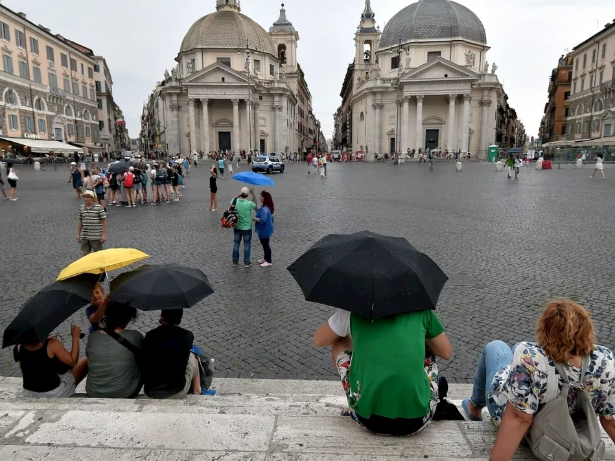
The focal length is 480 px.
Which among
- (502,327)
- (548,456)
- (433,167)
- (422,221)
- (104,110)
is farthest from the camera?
(104,110)

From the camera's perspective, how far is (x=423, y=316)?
2562 millimetres

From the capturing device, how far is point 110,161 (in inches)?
2097

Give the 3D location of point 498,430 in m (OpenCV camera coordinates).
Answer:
(0.98, 1.03, 2.43)

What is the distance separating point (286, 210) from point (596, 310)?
9.63 m

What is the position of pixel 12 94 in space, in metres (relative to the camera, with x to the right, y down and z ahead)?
(-28.70, -13.23, 46.97)

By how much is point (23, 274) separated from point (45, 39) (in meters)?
55.3

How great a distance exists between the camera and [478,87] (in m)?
56.4

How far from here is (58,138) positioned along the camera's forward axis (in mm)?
55123

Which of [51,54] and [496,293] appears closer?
[496,293]

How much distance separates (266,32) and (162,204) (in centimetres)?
5710

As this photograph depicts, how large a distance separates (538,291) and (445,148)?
53117 millimetres

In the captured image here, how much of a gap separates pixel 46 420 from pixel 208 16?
67.6 m

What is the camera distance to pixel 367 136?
60749 mm

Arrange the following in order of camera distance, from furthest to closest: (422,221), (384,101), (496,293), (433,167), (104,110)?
(104,110) → (384,101) → (433,167) → (422,221) → (496,293)

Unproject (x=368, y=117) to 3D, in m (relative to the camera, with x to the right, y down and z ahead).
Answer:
(7.76, -14.38, 60.50)

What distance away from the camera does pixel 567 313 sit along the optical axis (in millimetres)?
2138

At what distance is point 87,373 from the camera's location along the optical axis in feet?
10.9

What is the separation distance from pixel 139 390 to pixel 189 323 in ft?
6.97

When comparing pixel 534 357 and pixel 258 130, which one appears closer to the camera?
pixel 534 357

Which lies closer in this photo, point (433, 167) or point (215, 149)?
point (433, 167)

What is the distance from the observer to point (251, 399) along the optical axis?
332cm

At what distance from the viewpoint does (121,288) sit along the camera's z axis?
327 centimetres
